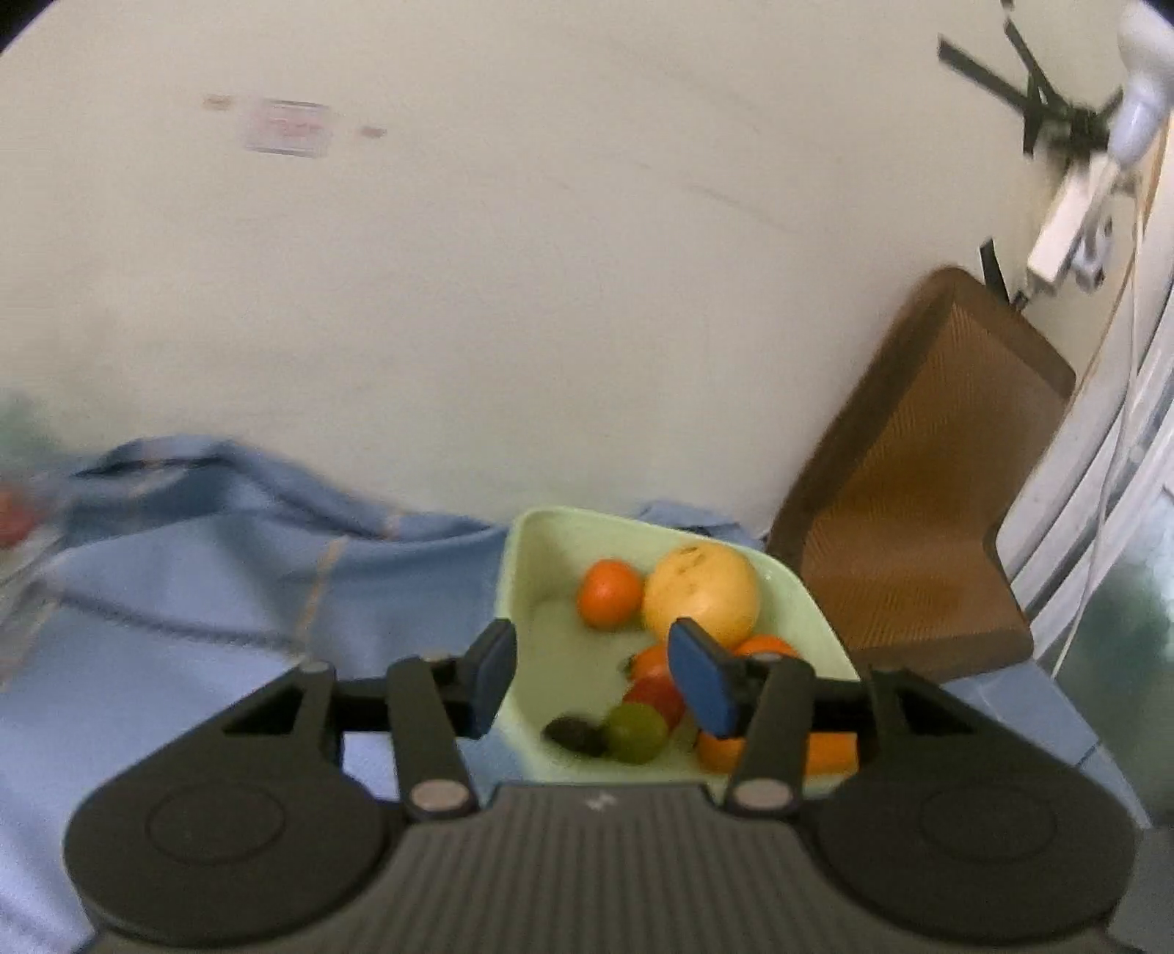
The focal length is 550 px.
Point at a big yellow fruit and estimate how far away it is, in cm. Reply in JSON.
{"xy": [706, 581], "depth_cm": 27.6}
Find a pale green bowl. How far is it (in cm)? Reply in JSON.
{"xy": [569, 664], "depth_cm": 27.8}
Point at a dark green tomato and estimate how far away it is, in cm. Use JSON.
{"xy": [633, 726], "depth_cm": 21.6}
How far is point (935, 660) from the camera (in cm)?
36.3
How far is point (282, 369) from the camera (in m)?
0.240
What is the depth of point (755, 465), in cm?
37.0
